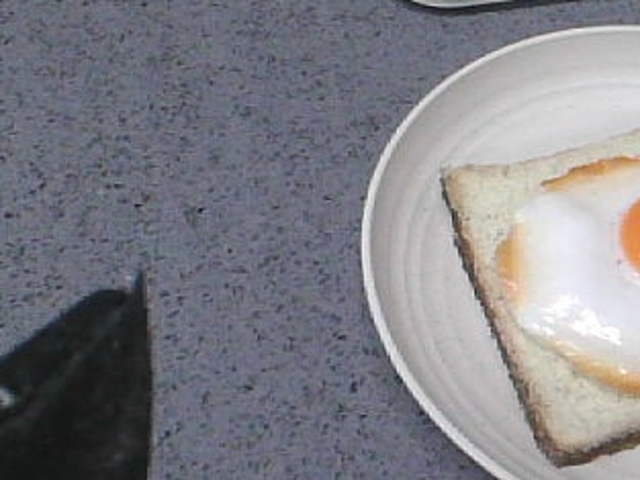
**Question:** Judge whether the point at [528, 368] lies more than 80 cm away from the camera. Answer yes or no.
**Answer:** No

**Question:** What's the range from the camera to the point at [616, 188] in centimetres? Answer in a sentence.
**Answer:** The camera's distance to the point at [616, 188] comes out to 33.2 cm.

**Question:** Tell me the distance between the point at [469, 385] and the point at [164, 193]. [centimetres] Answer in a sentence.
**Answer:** The distance separating the point at [469, 385] and the point at [164, 193] is roughly 13.4 cm.

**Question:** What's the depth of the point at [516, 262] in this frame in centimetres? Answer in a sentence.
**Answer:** The z-distance from the camera to the point at [516, 262] is 31.9 cm.

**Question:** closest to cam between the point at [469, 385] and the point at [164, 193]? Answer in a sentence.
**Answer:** Between the point at [469, 385] and the point at [164, 193], the one closer to the camera is the point at [469, 385].

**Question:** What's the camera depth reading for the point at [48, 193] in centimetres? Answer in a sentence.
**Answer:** The z-distance from the camera to the point at [48, 193] is 38.2 cm.

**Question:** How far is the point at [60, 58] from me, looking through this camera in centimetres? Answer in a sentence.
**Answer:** The camera's distance to the point at [60, 58] comes out to 42.1 cm.

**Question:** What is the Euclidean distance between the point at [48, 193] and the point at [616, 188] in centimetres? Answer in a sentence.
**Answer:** As the crow flies, the point at [48, 193] to the point at [616, 188] is 20.4 cm.

